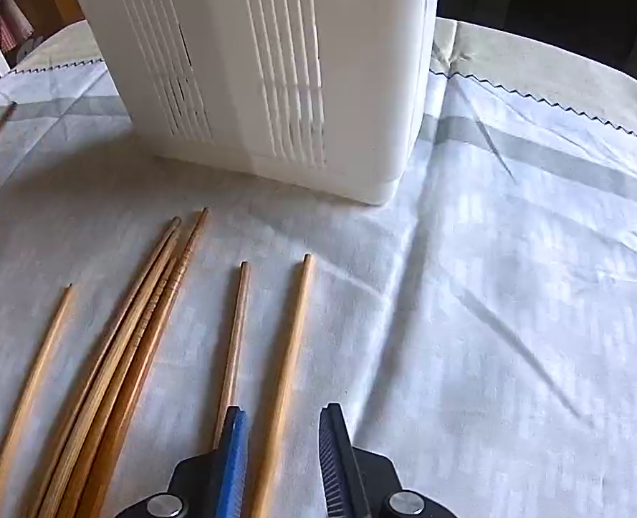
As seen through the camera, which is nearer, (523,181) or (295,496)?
(295,496)

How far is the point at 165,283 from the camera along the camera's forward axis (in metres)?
0.171

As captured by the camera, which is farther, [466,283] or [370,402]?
[466,283]

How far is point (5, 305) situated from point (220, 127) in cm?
13.2

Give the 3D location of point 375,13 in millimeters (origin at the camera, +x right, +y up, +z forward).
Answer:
(18, 73, 116)

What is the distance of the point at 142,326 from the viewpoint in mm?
160

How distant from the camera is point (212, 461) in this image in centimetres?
8.4

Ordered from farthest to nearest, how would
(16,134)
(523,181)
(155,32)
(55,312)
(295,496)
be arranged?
(16,134) → (523,181) → (55,312) → (155,32) → (295,496)

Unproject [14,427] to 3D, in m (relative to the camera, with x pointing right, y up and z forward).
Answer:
(-0.121, -0.064, 0.136)

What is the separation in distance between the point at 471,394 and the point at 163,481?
0.363 feet

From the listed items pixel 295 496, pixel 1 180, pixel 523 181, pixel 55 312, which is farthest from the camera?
pixel 1 180

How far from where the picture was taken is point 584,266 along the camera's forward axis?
6.79 inches

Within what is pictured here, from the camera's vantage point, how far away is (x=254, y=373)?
151mm

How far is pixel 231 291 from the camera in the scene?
171 mm

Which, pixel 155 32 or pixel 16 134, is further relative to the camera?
pixel 16 134

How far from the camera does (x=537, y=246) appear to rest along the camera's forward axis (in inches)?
7.04

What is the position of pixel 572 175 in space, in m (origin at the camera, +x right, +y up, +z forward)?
(0.136, 0.048, 0.206)

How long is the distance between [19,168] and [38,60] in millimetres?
181

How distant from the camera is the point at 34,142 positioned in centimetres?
24.5

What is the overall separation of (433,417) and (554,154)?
0.535ft

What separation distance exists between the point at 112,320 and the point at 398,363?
11.4 cm

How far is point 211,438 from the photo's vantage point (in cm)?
13.7

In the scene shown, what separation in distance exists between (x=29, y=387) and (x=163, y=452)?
0.223 feet
